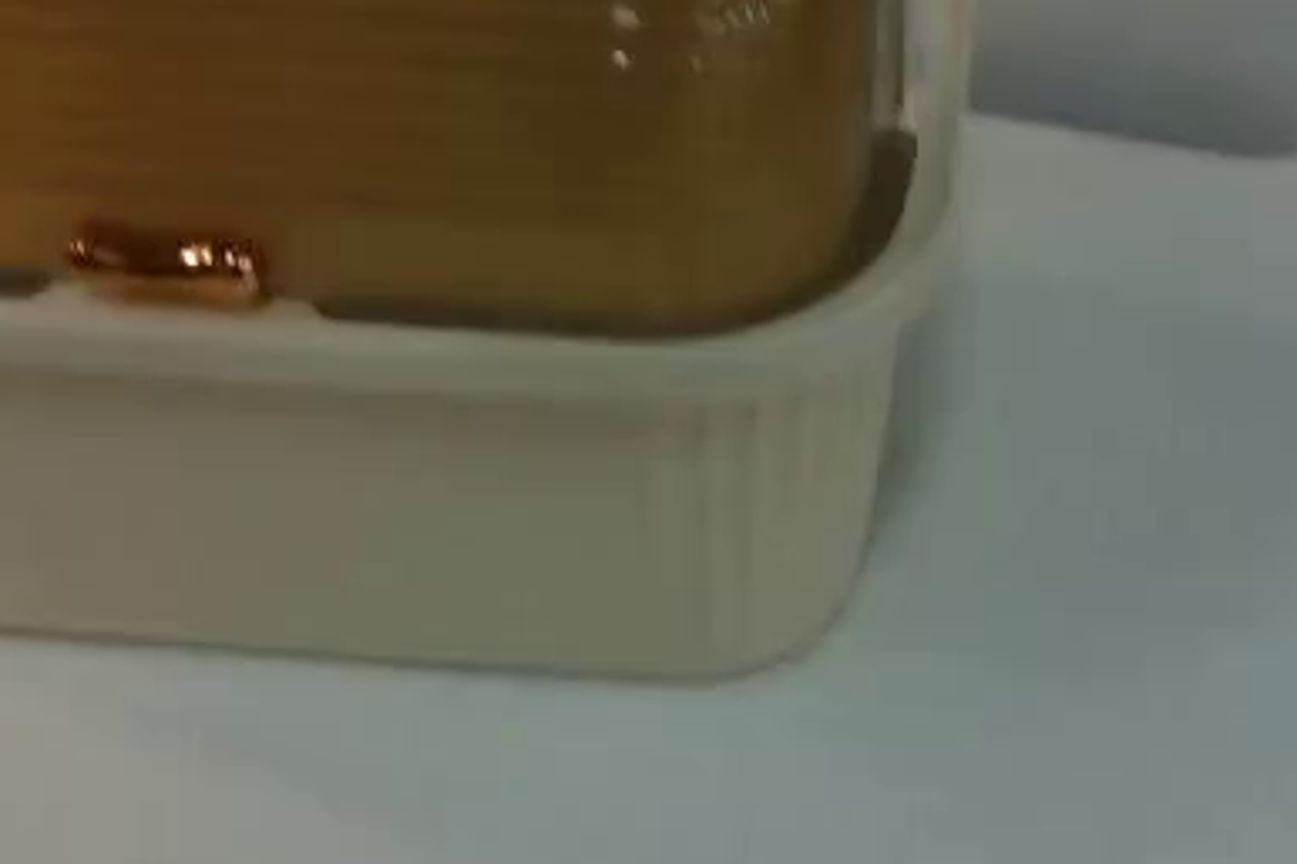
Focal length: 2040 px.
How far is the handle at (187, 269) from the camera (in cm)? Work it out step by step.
Physical size ≈ 4.1 cm
Endpoints: (65, 256), (262, 277)
Size in the image = √((262 − 65)² + (277 − 256)²) = 198 px
Distance from the camera = focal length × physical size ÷ size in the image = 2040 × 4.1 ÷ 198 = 42.2 cm
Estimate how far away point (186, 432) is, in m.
0.477
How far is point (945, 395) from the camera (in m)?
0.638
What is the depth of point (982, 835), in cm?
52.4
